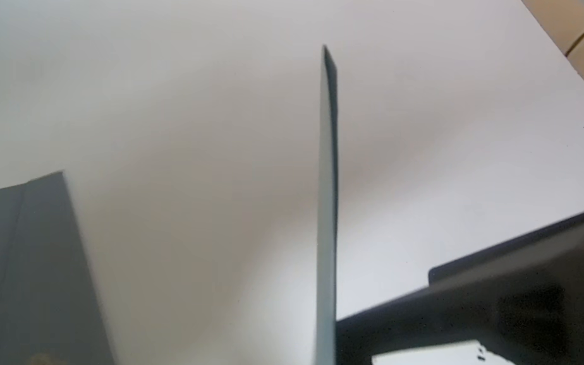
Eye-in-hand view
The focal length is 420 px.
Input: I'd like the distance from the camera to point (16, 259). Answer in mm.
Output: That's 245 mm.
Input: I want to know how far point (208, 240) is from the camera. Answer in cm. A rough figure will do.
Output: Looks like 27 cm.
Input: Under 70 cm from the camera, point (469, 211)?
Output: Yes.
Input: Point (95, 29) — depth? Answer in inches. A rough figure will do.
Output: Maybe 12 in.
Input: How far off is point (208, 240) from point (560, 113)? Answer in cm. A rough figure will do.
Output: About 39 cm, straight-line.
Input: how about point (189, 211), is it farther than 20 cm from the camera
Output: Yes.
